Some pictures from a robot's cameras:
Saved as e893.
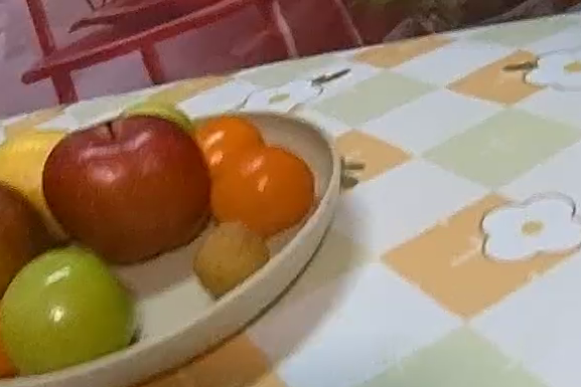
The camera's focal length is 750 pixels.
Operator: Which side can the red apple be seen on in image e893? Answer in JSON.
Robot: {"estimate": "left"}
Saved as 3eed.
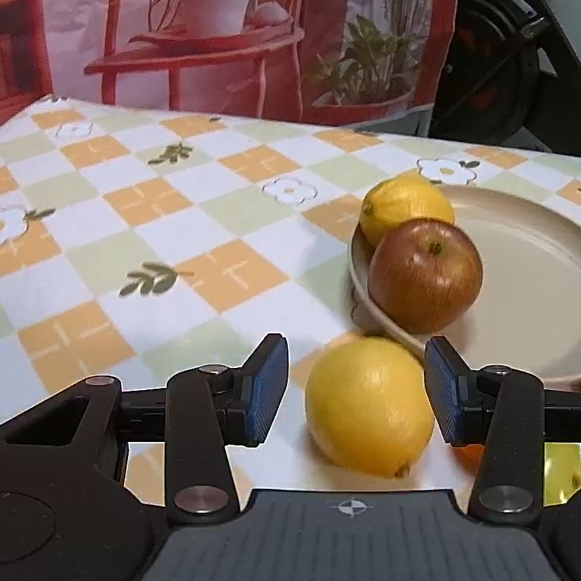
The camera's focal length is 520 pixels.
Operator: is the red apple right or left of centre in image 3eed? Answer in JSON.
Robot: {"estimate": "right"}
